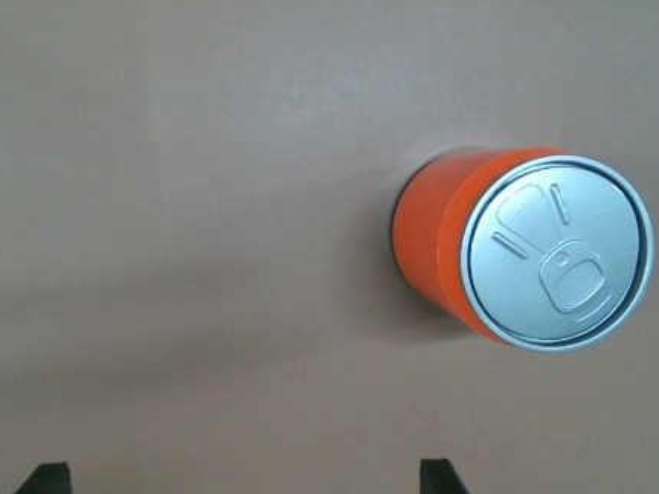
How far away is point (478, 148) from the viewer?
68.5 cm

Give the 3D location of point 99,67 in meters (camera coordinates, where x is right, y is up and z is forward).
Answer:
(-0.249, 0.194, 0.623)

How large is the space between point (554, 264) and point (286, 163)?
0.998ft

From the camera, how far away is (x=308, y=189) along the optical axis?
0.669m

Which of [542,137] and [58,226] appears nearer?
[58,226]

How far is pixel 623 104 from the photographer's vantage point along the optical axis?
69.9 cm

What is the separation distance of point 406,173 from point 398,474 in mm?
370

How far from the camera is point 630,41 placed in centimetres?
69.0

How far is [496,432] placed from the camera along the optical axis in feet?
2.428

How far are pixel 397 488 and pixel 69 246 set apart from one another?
1.611ft

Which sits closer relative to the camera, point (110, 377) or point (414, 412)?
point (110, 377)

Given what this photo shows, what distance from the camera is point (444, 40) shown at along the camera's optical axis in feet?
2.179

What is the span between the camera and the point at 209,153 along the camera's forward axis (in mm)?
650

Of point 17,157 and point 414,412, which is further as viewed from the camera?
point 414,412

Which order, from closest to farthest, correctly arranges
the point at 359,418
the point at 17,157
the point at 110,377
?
1. the point at 17,157
2. the point at 110,377
3. the point at 359,418

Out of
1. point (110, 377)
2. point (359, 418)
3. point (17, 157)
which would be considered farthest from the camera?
point (359, 418)

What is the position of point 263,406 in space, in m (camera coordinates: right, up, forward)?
(-0.080, -0.191, 0.700)

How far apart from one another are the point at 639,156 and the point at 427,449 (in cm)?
42.8

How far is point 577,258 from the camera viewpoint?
50.3cm

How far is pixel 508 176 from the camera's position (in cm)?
48.5

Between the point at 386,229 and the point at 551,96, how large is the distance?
9.40 inches

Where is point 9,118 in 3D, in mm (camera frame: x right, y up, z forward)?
(-349, 141, 619)

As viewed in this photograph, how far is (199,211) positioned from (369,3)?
29.5cm
